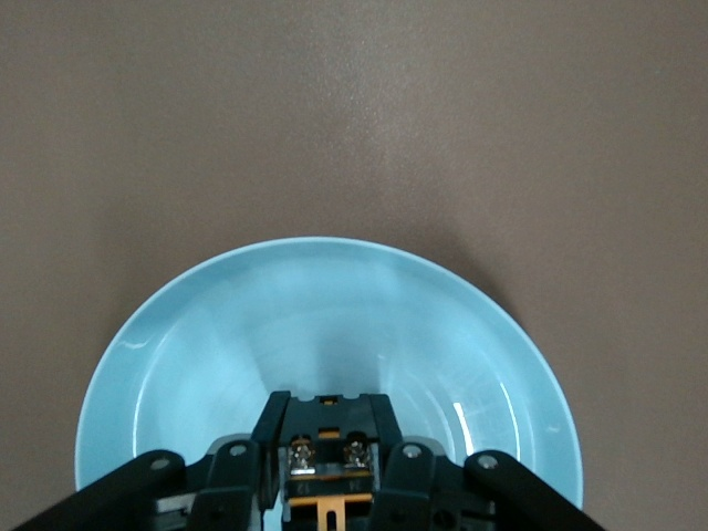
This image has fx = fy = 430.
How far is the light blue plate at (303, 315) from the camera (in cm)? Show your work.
True size ~ 15.9 cm
Edge pixels: (102, 358), (552, 375)
Size in pixels = sqrt((552 - 102)**2 + (375 - 358)**2) = 450 px
Depth = focal length * true size / size in pixels = 430 * 15.9 / 450 = 15.2 cm
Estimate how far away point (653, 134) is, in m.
0.152
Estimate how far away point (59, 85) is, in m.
0.161
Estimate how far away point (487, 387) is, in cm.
16.1
